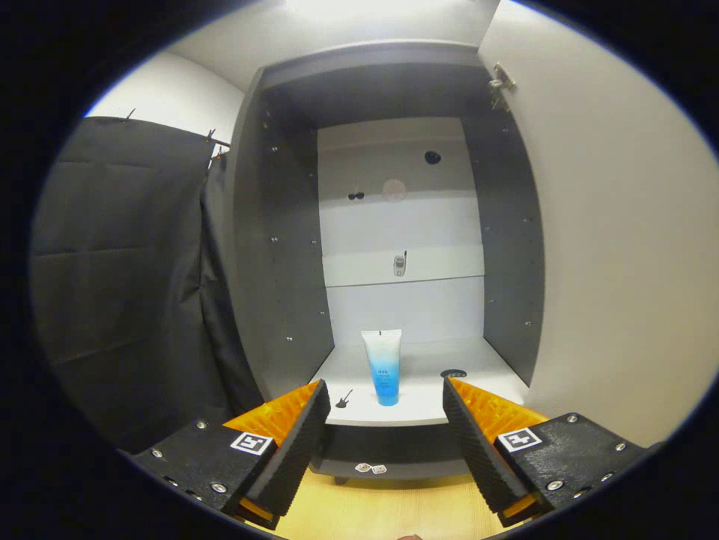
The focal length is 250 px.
Report the depth value at pixel (404, 375).
=> 378mm
Give me the direct distance from pixel (380, 166) to pixel (431, 212).
=> 171mm
How much further from the lens than pixel (404, 402) is pixel (380, 166)?
=> 217mm
Estimate depth: pixel (441, 232).
=> 494mm
